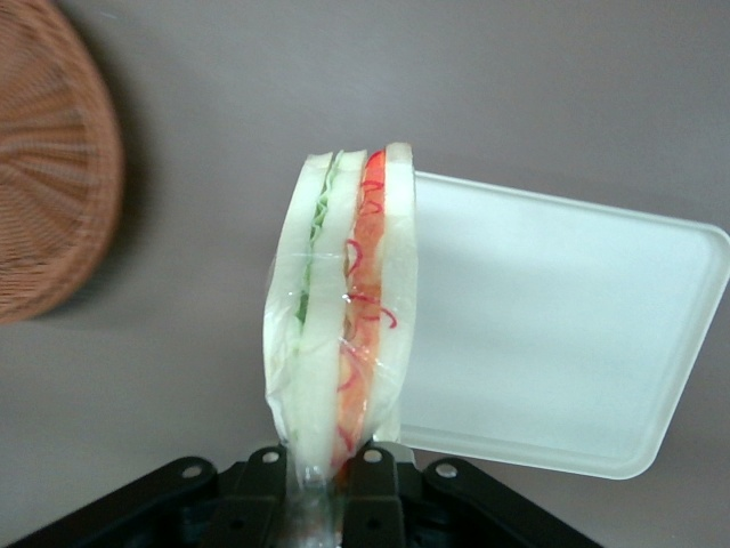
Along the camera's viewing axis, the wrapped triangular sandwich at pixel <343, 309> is 13 centimetres out.
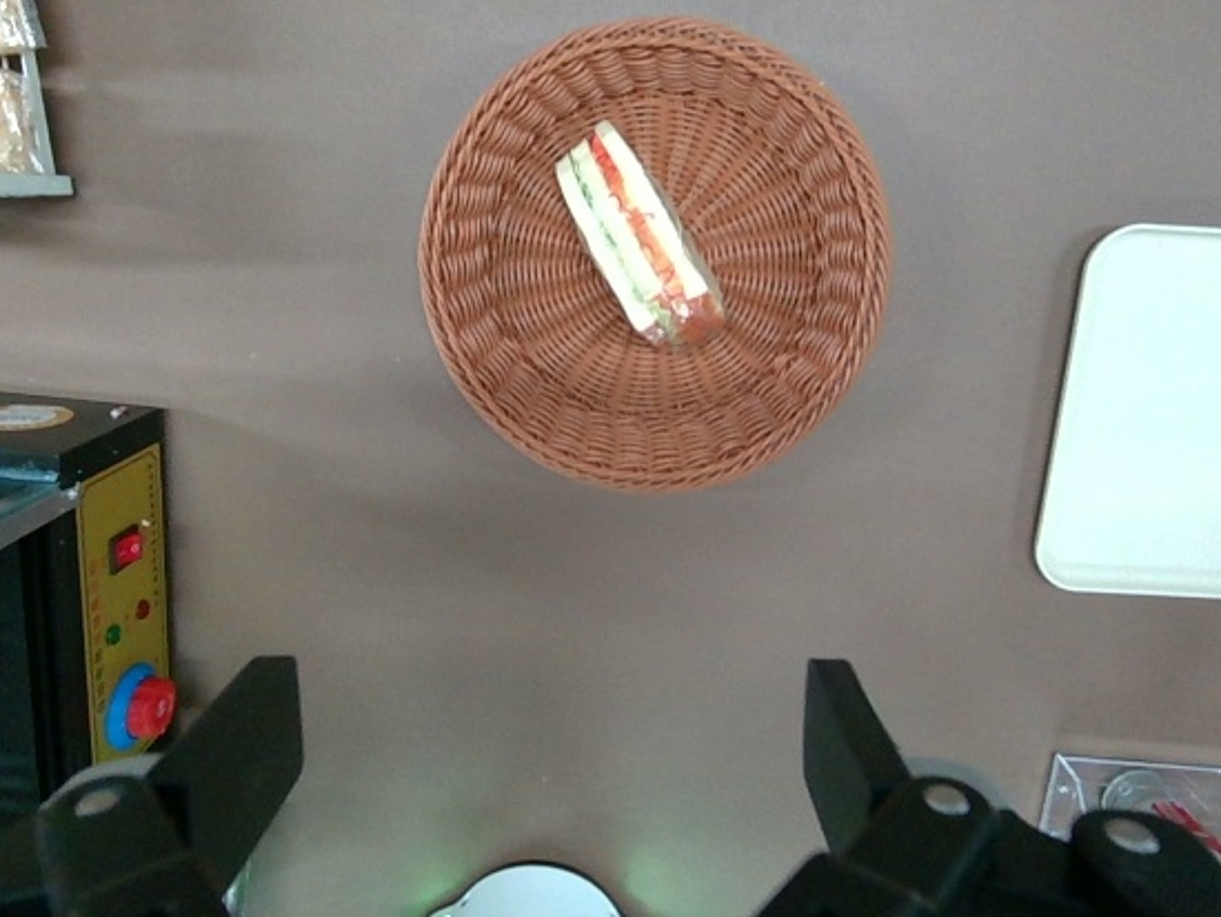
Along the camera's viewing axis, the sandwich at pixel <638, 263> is 48 centimetres out.
